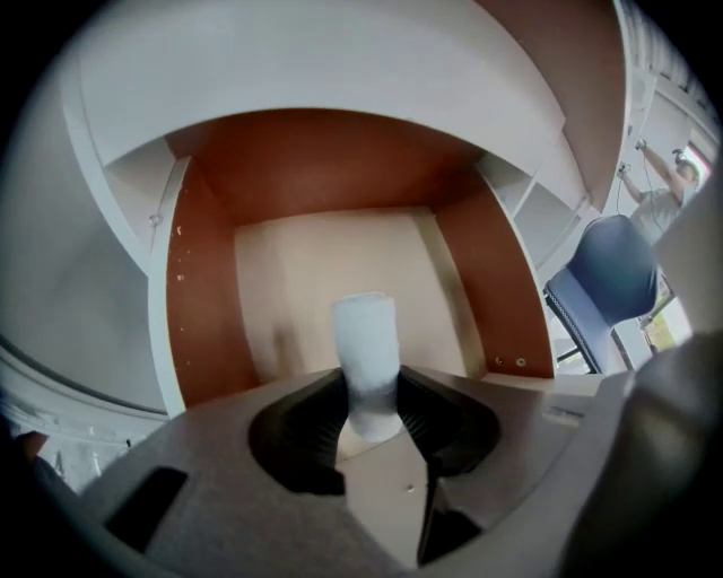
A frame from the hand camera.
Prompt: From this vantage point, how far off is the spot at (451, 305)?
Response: 21.3cm

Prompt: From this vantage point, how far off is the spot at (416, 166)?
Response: 14.9cm

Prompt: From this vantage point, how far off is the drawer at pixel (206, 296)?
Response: 9.0cm

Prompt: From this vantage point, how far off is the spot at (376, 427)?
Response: 9.2cm

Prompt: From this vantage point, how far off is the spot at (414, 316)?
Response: 19.3cm

